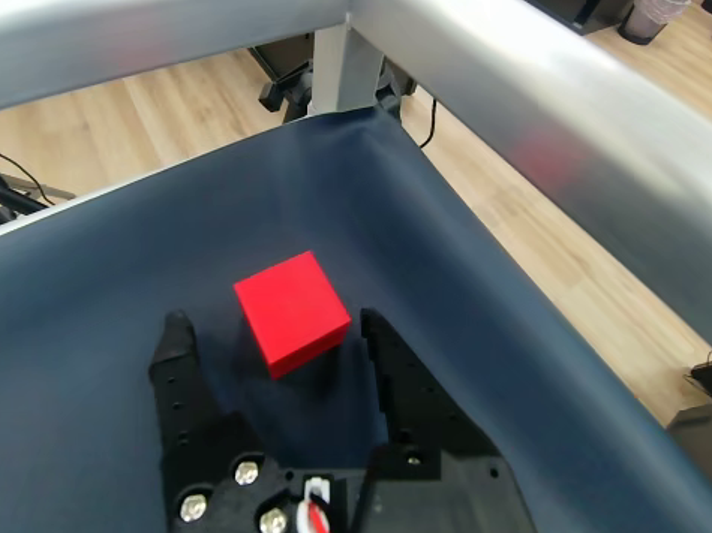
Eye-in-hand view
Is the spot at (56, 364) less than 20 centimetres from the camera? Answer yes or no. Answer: yes
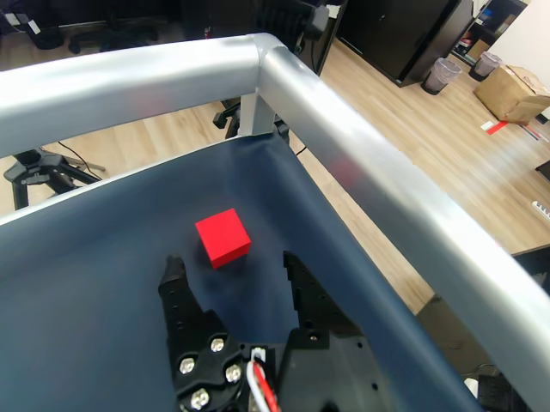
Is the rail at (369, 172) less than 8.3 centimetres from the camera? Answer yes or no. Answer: no
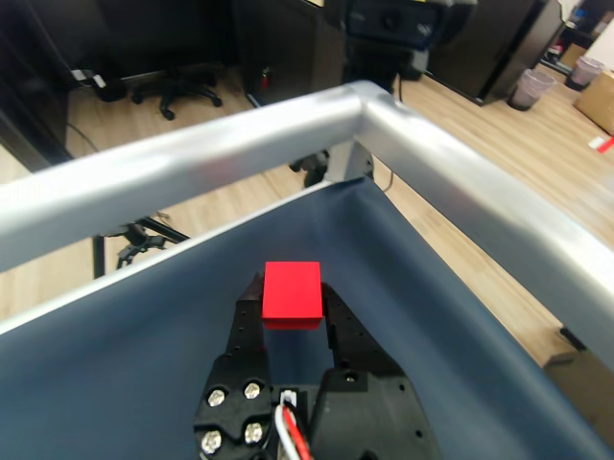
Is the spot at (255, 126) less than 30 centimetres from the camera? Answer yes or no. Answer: yes
